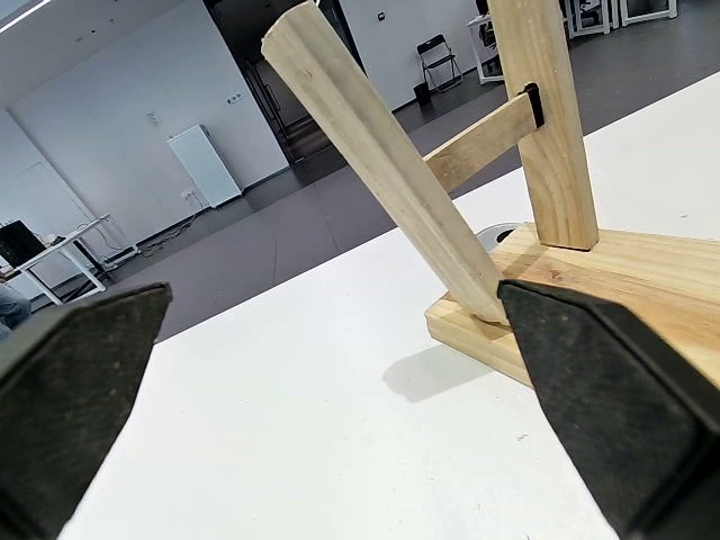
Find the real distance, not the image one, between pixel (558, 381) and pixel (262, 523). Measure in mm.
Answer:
Roughly 236 mm
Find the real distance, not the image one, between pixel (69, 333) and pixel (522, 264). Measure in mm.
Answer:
Roughly 313 mm
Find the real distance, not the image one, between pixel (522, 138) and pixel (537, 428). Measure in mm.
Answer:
Roughly 206 mm
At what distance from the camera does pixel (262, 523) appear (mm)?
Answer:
Roughly 229 mm
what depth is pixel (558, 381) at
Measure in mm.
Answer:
Roughly 72 mm
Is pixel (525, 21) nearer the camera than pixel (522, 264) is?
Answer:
Yes
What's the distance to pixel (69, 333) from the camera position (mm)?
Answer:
Roughly 62 mm
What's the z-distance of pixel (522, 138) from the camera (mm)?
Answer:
Roughly 261 mm
